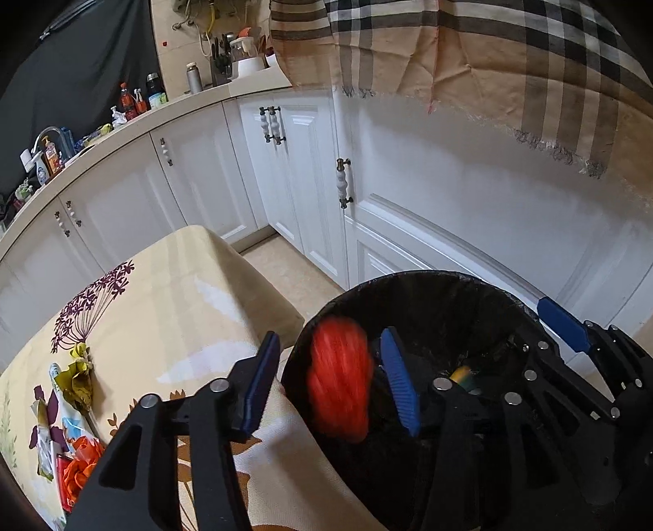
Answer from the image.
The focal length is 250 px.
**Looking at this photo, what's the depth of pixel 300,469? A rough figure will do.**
Close to 9 cm.

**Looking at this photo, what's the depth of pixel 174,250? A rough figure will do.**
Close to 23 cm.

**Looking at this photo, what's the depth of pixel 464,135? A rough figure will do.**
Close to 26 cm.

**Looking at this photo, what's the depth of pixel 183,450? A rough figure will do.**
Close to 10 cm.

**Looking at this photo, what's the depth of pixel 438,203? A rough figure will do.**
Close to 36 cm.

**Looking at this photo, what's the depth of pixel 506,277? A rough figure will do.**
Close to 32 cm.

